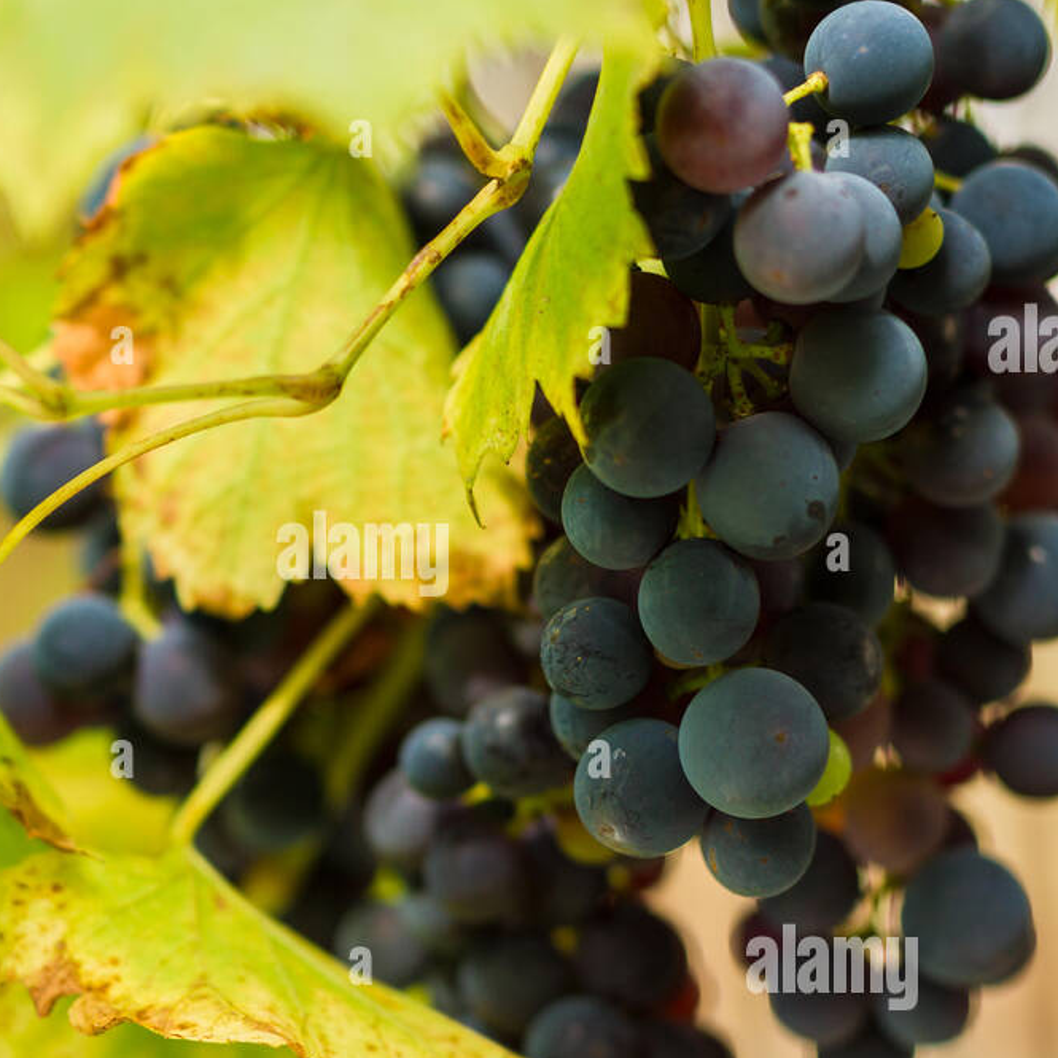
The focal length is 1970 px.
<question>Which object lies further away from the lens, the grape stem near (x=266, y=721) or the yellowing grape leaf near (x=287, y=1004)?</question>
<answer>the grape stem</answer>
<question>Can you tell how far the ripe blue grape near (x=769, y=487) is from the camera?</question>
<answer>19.7cm</answer>
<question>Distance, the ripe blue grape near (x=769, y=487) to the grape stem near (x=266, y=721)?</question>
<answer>8.8cm</answer>
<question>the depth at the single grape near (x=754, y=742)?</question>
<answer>20.3cm</answer>
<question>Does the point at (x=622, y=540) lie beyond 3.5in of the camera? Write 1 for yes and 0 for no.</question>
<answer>1</answer>
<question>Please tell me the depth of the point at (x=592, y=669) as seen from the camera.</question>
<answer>21.1cm</answer>
